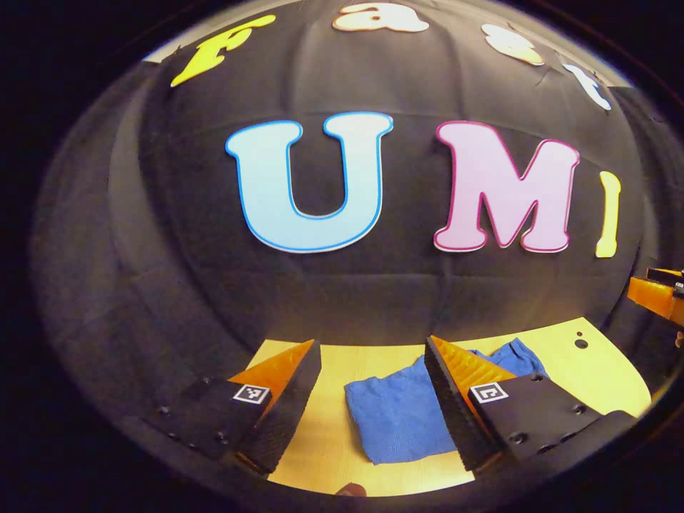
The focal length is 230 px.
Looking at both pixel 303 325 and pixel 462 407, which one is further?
pixel 303 325

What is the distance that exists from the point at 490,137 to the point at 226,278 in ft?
2.329

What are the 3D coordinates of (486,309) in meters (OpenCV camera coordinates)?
(0.337, 0.143, 0.446)

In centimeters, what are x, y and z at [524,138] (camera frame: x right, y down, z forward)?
(34.4, -27.2, 27.8)

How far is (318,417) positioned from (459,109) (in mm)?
760

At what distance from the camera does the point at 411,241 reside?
43.1 cm

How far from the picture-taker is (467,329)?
0.487 m

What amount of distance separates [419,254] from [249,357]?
2.548 ft

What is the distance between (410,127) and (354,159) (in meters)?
0.126

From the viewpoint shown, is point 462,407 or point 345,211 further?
point 345,211

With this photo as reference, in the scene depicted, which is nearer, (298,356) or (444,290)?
(298,356)

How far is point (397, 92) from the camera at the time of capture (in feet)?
1.028

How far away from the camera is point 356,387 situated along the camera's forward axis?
1.416 ft

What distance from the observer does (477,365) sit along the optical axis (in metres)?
0.089

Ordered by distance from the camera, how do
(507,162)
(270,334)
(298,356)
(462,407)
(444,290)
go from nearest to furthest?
(462,407)
(298,356)
(507,162)
(444,290)
(270,334)

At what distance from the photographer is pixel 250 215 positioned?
1.519 feet

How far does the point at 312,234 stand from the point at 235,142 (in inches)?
11.54

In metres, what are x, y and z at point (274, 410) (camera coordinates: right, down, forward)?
(-0.029, 0.067, 0.067)

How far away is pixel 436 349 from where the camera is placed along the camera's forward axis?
0.117 m

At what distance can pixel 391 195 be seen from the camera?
0.401 meters

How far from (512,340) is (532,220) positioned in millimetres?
379

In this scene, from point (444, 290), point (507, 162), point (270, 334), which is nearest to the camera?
point (507, 162)

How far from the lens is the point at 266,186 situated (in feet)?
1.406
